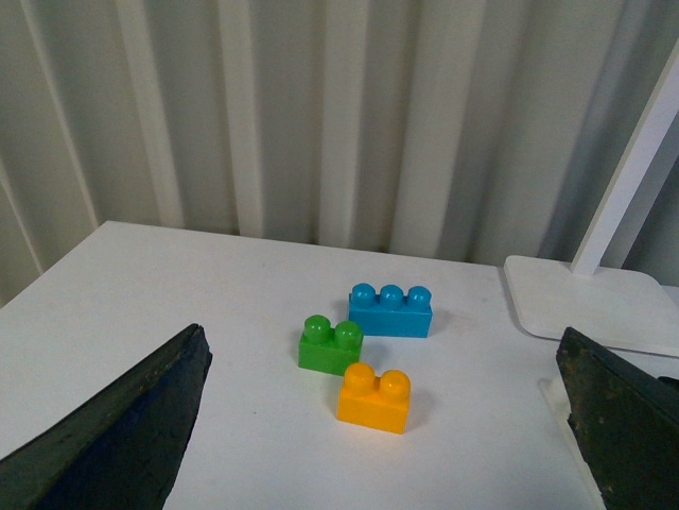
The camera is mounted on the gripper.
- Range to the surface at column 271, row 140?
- Roughly 64.2 cm.
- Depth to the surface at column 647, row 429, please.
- Roughly 7.3 cm.
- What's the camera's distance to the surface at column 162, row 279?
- Roughly 58.6 cm.
